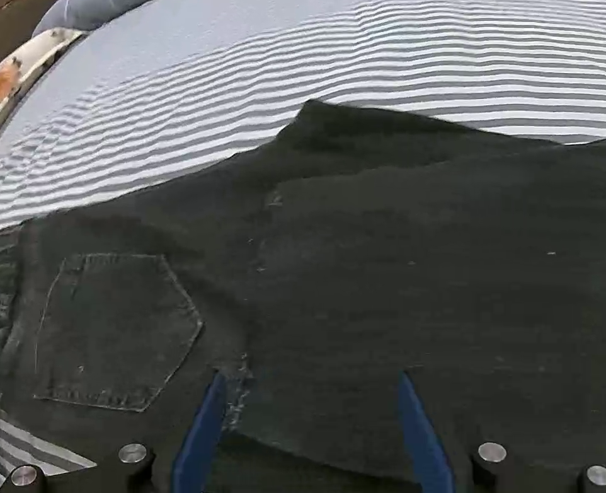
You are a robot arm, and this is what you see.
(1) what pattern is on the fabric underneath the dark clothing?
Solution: grey and white stripes
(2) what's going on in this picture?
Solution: a gripper with two blue fingers is over a dark piece of clothing with a stitched pocket, which is lying on striped fabric.
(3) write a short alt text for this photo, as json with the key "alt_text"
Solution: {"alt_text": "dark pants laid out on striped fabric, with blue gripper fingers at the bottom edge"}
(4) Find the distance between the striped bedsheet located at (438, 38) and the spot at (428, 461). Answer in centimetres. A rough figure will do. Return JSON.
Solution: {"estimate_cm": 39}
